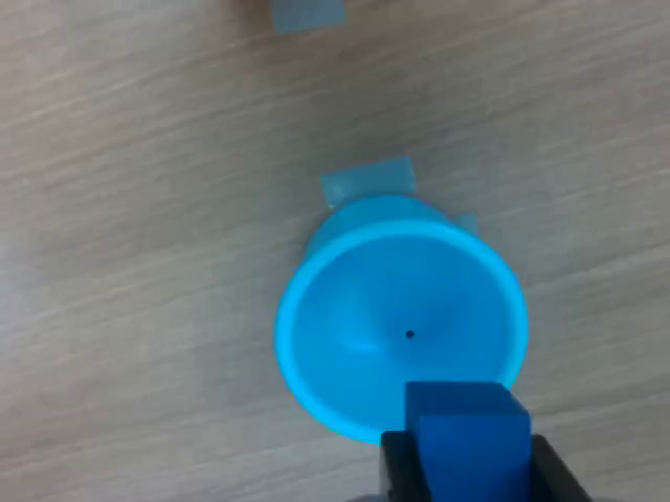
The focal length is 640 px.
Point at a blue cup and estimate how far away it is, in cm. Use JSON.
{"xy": [399, 298], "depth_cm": 32.2}
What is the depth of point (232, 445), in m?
0.36
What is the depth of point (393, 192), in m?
0.31
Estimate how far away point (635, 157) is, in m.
0.30
